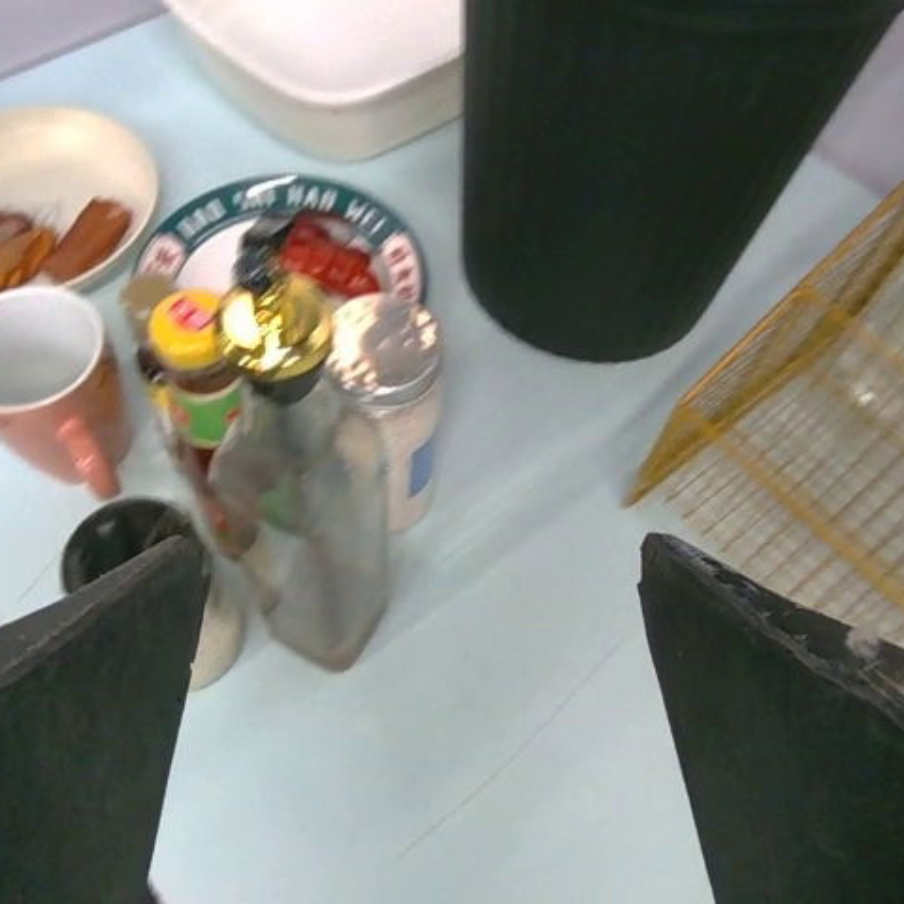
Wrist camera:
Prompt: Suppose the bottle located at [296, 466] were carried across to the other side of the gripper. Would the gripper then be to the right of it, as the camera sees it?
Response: no

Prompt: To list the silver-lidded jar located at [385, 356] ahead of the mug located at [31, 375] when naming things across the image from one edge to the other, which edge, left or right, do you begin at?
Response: right

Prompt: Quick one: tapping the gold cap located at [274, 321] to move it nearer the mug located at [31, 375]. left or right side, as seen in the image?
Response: right

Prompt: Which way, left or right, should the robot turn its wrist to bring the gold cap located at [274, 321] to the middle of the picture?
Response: left

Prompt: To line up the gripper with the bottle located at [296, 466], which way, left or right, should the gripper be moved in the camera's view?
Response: left

